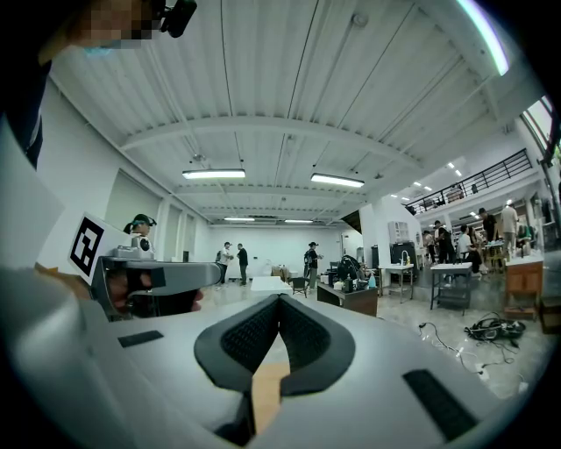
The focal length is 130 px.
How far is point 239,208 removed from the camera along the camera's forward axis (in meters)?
4.500

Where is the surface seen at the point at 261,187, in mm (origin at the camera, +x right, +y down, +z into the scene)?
(-447, -1008, 3177)

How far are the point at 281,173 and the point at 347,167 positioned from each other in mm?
1378

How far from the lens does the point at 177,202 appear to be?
319.0cm

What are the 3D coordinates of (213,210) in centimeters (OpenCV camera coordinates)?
(-234.4, -62.8, 435.9)

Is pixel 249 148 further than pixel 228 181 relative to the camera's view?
No

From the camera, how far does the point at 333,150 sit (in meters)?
1.971

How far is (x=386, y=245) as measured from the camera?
9.537ft

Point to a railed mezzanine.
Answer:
[491,180]

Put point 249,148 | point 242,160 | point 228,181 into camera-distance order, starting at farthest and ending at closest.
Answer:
point 228,181, point 242,160, point 249,148

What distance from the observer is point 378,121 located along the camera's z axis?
1275 millimetres

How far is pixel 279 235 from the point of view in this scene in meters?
4.894

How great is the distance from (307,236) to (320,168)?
296.8 cm

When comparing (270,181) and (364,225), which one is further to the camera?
(364,225)

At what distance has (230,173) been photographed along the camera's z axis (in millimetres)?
2064

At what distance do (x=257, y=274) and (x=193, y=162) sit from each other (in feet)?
13.038

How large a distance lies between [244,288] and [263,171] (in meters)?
3.676

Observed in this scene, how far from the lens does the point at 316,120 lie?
144.2 cm
